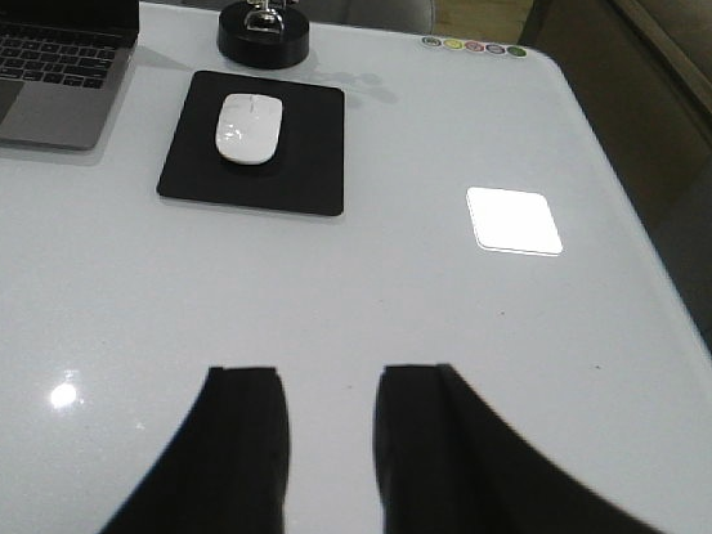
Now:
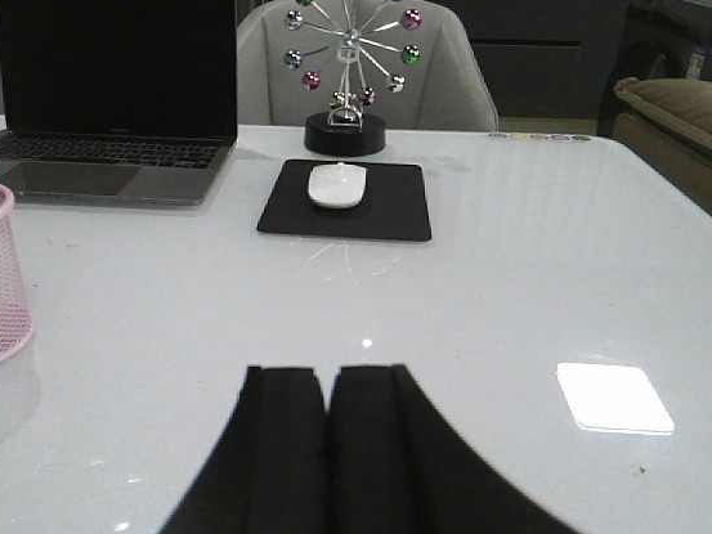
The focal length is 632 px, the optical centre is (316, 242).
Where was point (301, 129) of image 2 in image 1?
[216, 18]
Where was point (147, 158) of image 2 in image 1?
[30, 67]
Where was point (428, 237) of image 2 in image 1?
[339, 209]
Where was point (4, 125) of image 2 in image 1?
out of view
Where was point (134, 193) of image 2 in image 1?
[15, 129]
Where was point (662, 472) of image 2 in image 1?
hidden
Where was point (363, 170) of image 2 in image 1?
[279, 104]
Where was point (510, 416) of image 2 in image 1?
hidden
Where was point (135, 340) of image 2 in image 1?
[21, 365]
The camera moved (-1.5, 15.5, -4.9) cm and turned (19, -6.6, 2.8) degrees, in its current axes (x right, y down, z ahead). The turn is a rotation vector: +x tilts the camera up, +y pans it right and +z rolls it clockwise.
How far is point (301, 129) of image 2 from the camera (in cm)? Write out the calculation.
In image 1: (216, 18)
Lens distortion: small
With the camera's turn undone = (216, 18) rotated by (-19, 6.6, -2.8) degrees = (289, 241)
Shift in y = 241 - 129 = 112 px
Pixels from centre = 241 - 242 = -1 px
Depth = (focal length · move down - pixels from centre · move ahead) / shift = (632 · 15.5 - (-1) · (-4.9)) / 112 = (9796 - 4.9) / 112 = 9791.1 / 112 = 87.4 cm
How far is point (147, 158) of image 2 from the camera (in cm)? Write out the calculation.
In image 1: (30, 67)
Lens distortion: small
With the camera's turn undone = (30, 67) rotated by (-19, 6.6, -2.8) degrees = (119, 295)
Shift in y = 295 - 158 = 137 px
Pixels from centre = 295 - 242 = 53 px
Depth = (focal length · move down - pixels from centre · move ahead) / shift = (632 · 15.5 - 53 · (-4.9)) / 137 = (9796 - (-259.7)) / 137 = 10055.7 / 137 = 73.4 cm
